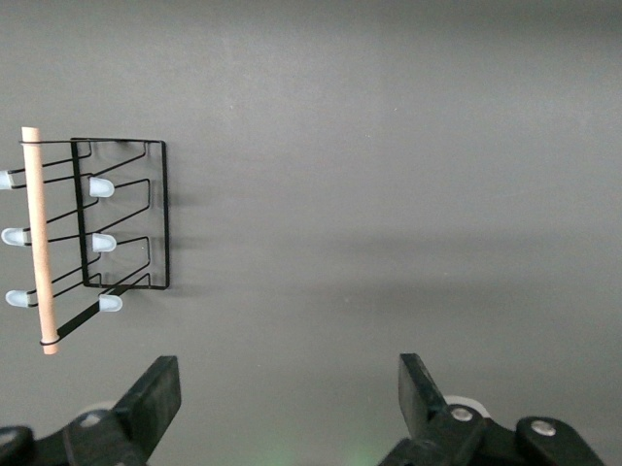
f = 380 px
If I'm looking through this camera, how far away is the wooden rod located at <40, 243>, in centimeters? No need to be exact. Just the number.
40
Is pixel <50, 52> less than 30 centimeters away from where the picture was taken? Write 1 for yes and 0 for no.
0
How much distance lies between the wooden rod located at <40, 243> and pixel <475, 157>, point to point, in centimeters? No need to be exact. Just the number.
55
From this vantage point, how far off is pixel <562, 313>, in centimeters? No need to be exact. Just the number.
59
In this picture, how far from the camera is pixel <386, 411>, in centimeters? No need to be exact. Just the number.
63
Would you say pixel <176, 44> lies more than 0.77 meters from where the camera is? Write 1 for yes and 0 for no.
0
